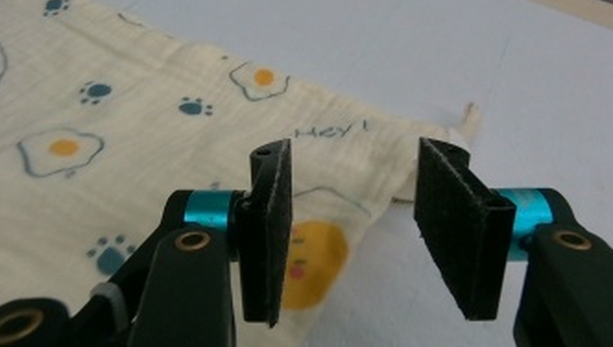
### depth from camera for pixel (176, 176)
The camera is separated from pixel (176, 176) by 17.1 cm.

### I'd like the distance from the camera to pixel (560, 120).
The distance between the lens and pixel (560, 120) is 20.5 cm.

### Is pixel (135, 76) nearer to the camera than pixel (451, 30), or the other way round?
Of pixel (451, 30) and pixel (135, 76), the shallower in depth is pixel (135, 76).

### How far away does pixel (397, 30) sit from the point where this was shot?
Pixel (397, 30) sits 23.7 cm from the camera.

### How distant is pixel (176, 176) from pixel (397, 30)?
As the crow flies, pixel (397, 30) to pixel (176, 176) is 15.5 cm.

